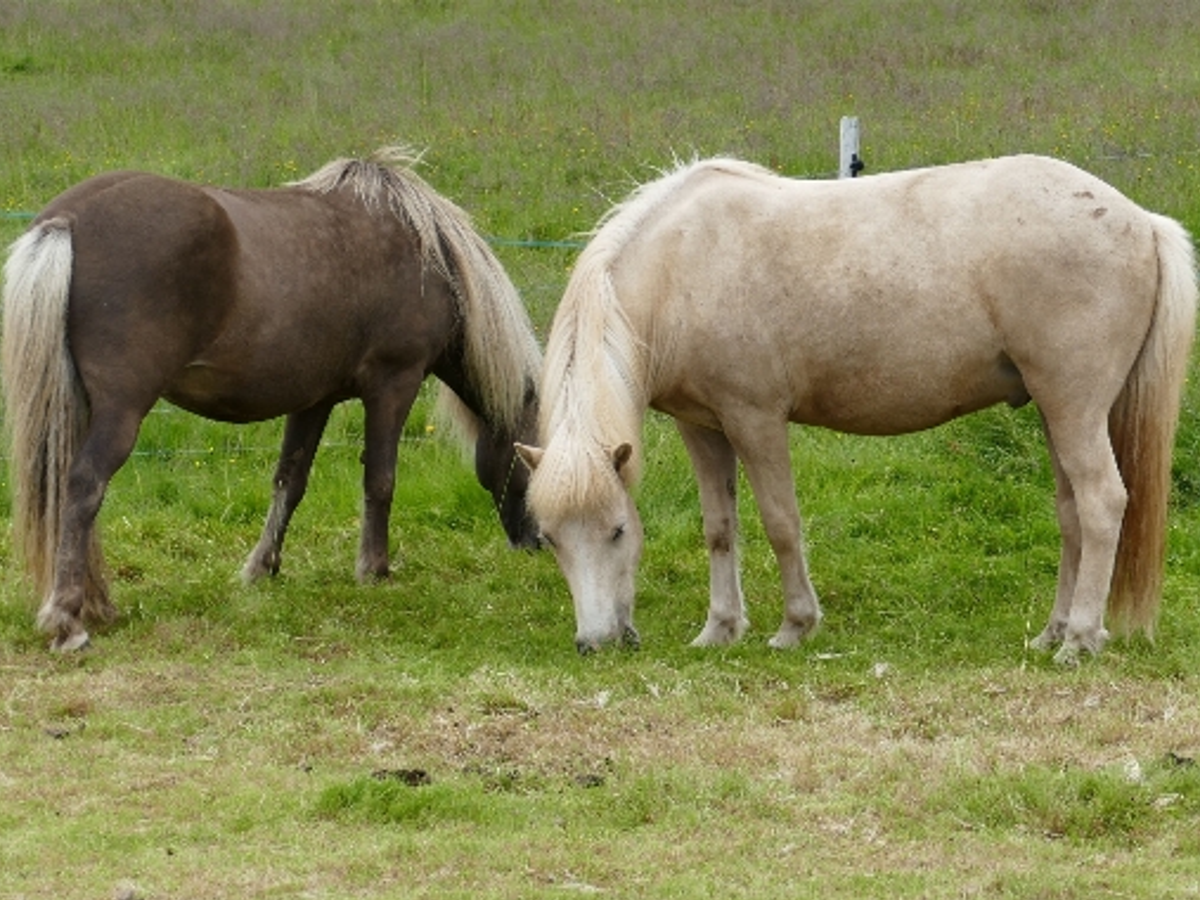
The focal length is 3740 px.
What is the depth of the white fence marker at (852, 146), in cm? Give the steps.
Edges: (851, 116), (850, 178)
Actual span parallel to the image plane ≈ 32.9 cm
Apparent span = √((851 − 850)² + (178 − 116)²) = 62 px
Distance from the camera = focal length × actual span ÷ apparent span = 3740 × 32.9 ÷ 62 = 1984.6 cm
